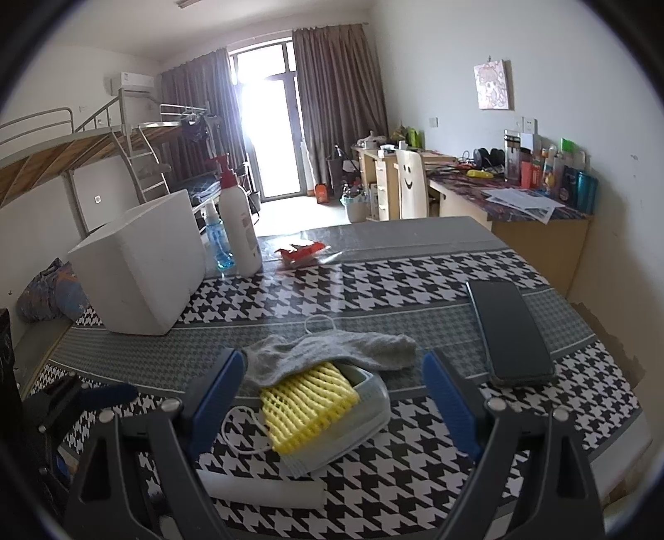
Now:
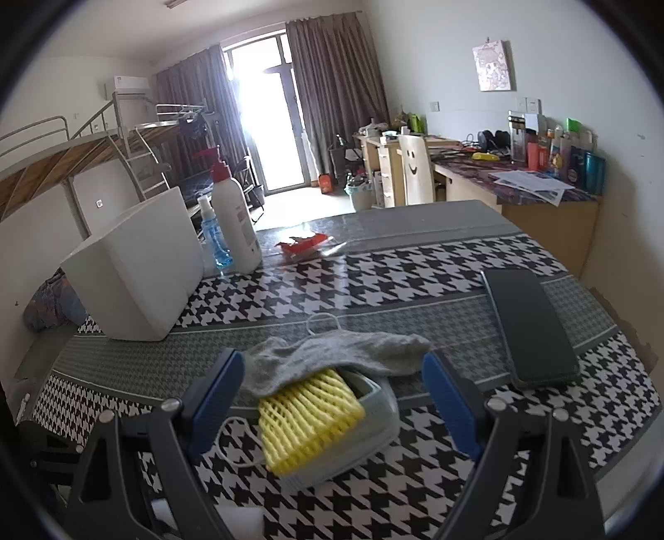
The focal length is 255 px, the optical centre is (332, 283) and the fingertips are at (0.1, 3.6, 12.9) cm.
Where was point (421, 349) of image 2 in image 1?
[408, 348]
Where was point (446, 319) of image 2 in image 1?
[432, 324]
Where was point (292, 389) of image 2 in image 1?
[293, 379]
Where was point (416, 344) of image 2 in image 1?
[404, 343]
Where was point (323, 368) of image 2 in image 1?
[322, 361]
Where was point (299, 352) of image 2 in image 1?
[299, 347]
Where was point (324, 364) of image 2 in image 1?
[322, 357]
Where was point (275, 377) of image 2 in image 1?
[277, 369]
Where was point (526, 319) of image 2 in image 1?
[506, 326]
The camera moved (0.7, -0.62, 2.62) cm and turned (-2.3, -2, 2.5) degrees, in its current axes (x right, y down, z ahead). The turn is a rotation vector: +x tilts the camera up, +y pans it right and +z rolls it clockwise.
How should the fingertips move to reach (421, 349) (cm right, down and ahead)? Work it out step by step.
In image 1: (408, 348)
Lens distortion: small
Without the rotation = (408, 348) rotated by (2.3, 2, -2.5) degrees = (420, 334)
Disparity in y = 334 − 349 = -15 px
Pixels from centre = 334 − 283 = 51 px
Depth = (focal length × move down − pixels from centre × move ahead) ÷ disparity = (255 × (-0.62) − 51 × 2.62) ÷ (-15) = (-158.1 − 133.62) ÷ (-15) = -291.72 ÷ (-15) = 19.4 cm
Right of the camera ≈ 7.3 cm
Down from the camera ≈ 5.4 cm
From the fingertips = (right, down, depth) − fingertips = (7.3, 5.4, 19.4) − (0.1, 3.6, 12.9) = (7.2, 1.8, 6.5) cm
Would closing now pinch that exact spot? no
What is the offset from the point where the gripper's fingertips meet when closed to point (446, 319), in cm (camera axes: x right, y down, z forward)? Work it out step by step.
In image 1: (432, 324)
Lens distortion: small
Without the rotation = (432, 324) rotated by (2.3, 2, -2.5) degrees = (443, 309)
Disparity in y = 309 − 319 = -10 px
Pixels from centre = 309 − 283 = 26 px
Depth = (focal length × move down − pixels from centre × move ahead) ÷ disparity = (255 × (-0.62) − 26 × 2.62) ÷ (-10) = (-158.1 − 68.12) ÷ (-10) = -226.22 ÷ (-10) = 22.6 cm
Right of the camera ≈ 11.0 cm
Down from the camera ≈ 3.5 cm
From the fingertips = (right, down, depth) − fingertips = (11.0, 3.5, 22.6) − (0.1, 3.6, 12.9) = (10.9, -0.1, 9.7) cm
Would closing now pinch that exact spot? no
